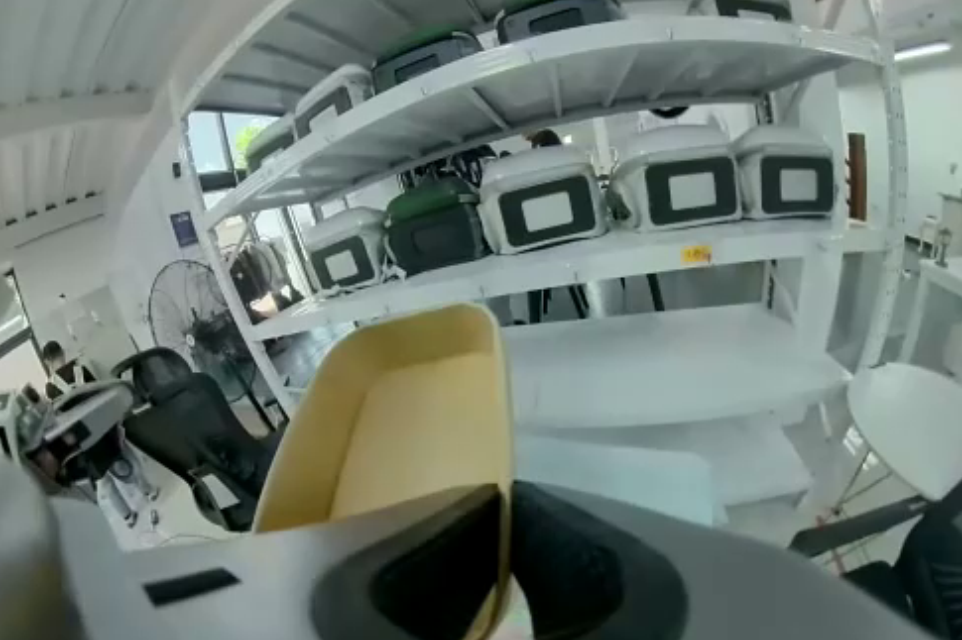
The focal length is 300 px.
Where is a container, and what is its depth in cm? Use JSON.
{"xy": [538, 199], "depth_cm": 69.9}
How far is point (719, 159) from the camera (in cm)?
54.5
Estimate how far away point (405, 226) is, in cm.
80.1
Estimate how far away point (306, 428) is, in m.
0.142
